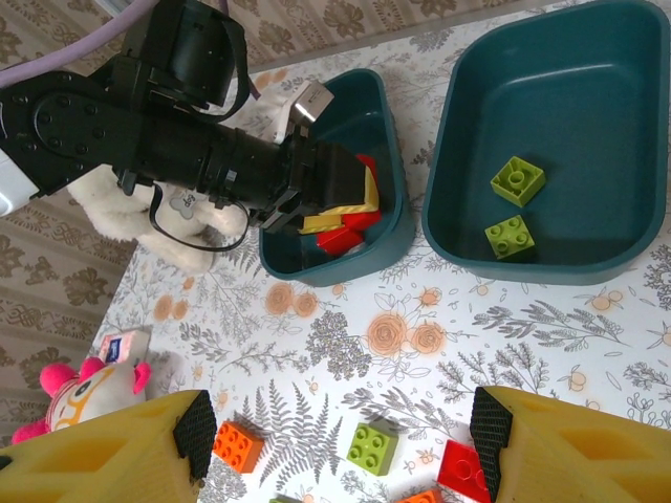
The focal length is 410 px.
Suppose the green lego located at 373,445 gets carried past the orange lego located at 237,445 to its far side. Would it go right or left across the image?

left

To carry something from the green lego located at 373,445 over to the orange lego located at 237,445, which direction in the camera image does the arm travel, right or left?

left

